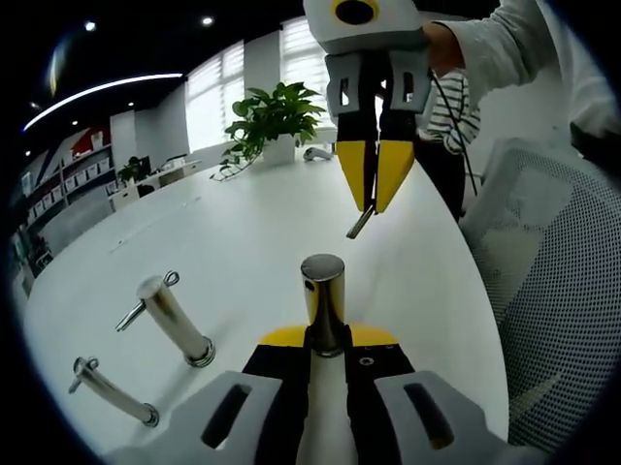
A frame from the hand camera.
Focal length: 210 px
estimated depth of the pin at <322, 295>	9.0 cm
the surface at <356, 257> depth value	20.5 cm
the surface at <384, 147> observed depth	11.2 cm
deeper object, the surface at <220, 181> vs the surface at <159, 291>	The surface at <220, 181>
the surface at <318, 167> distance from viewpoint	68.8 cm
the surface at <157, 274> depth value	18.6 cm
